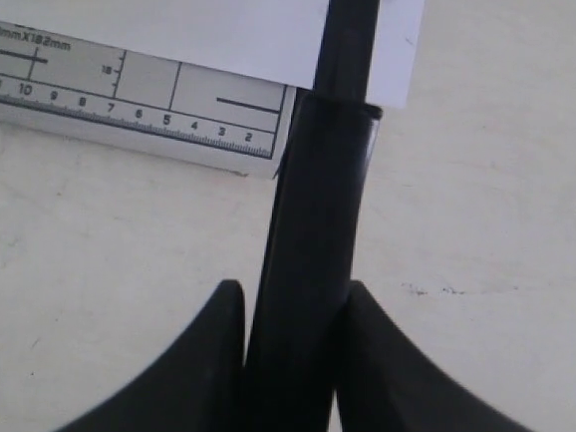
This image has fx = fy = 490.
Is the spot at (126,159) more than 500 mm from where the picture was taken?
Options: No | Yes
No
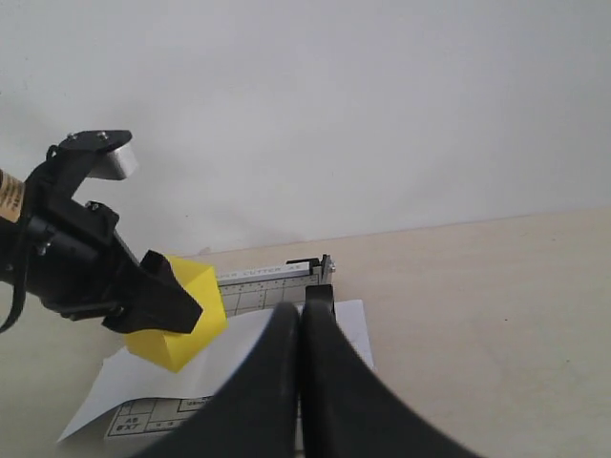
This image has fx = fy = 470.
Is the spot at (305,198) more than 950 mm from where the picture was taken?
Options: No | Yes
No
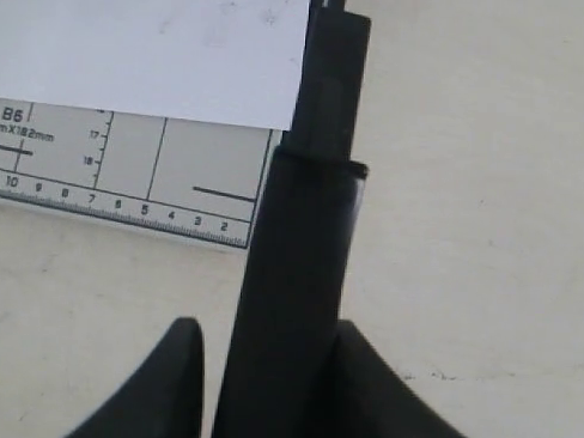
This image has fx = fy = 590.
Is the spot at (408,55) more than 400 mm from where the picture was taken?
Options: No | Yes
No
